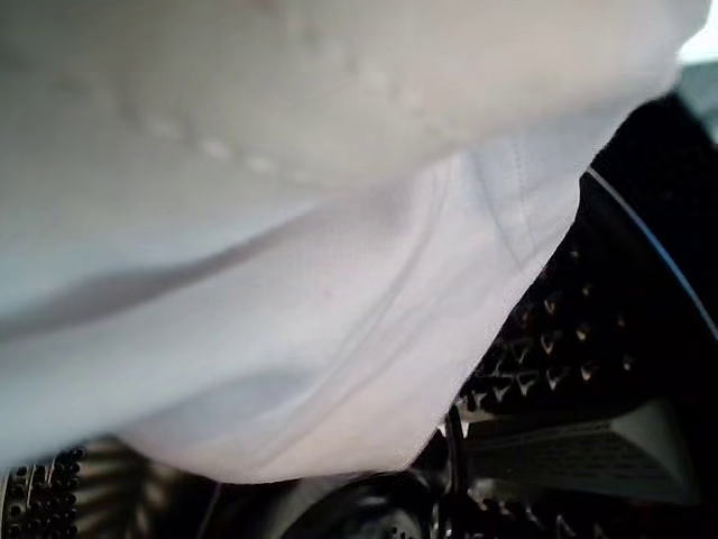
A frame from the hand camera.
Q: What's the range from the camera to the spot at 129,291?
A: ~7.8cm
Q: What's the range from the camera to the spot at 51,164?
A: ~7.0cm
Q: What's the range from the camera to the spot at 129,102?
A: ~7.3cm
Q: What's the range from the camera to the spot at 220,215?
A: ~8.1cm
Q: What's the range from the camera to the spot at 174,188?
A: ~7.8cm
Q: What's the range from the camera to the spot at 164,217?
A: ~7.8cm
